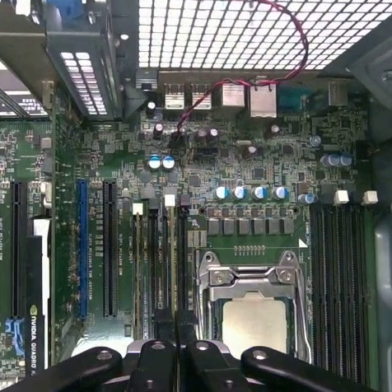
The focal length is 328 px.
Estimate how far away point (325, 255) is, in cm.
22.8
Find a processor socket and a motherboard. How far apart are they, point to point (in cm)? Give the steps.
Processor socket: at (253, 317), depth: about 21.7 cm
Motherboard: at (113, 160), depth: about 22.6 cm
Gap in the image plane: about 14.2 cm
Depth gap = 22.6 - 21.7 = 0.9 cm
Total distance = sqrt(gap in the image plane^2 + depth gap^2) = sqrt(14.2^2 + 0.9^2) = 14.2 cm
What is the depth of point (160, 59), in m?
0.181
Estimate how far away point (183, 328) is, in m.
0.138
